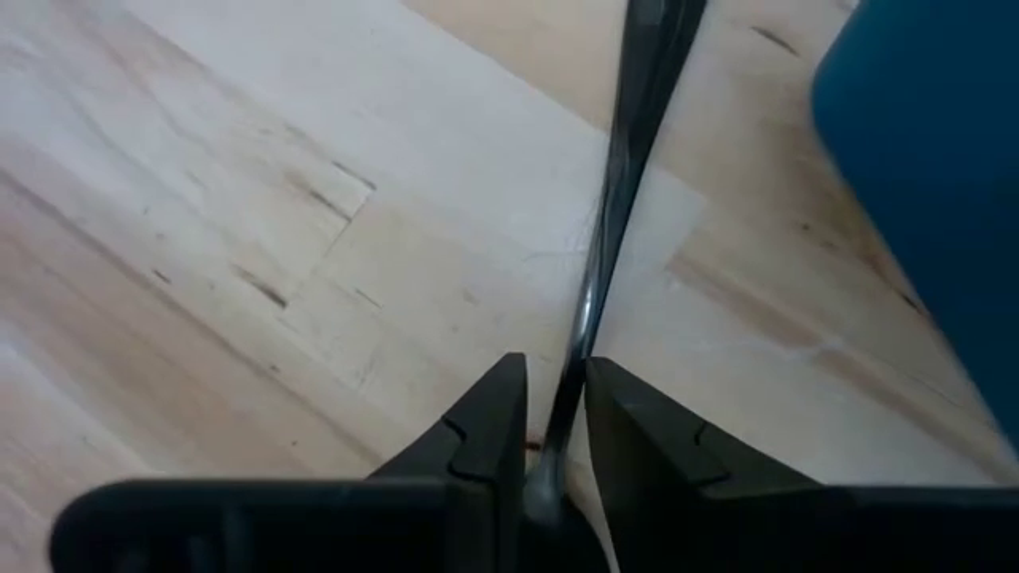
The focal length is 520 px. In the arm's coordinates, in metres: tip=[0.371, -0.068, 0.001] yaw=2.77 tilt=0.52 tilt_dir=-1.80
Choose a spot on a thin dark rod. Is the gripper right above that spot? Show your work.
Thin dark rod: pixel (581, 344)
Where the gripper would land: (559, 378)
Error right in the image ≈ 0.006 m
Error up in the image ≈ 0.008 m
Image right, in the arm's axes = (cos(yaw), sin(yaw)) = (cos(2.77), sin(2.77)) = (-0.932, 0.363)
Image up, in the arm's axes = (-sin(yaw), cos(yaw)) = (-0.363, -0.932)
Move = error right · image right + error up · image up = 0.006 · (-0.932, 0.363) + 0.008 · (-0.363, -0.932) = (-0.008, -0.005) m
Target = tip + move = (0.371, -0.068) + (-0.008, -0.005) = (0.363, -0.073) m
Length of the move = √((-0.008)² + (-0.005)²) = 0.009 m
Lined up (within 0.02 m)? 0.009 < 0.02, so yes
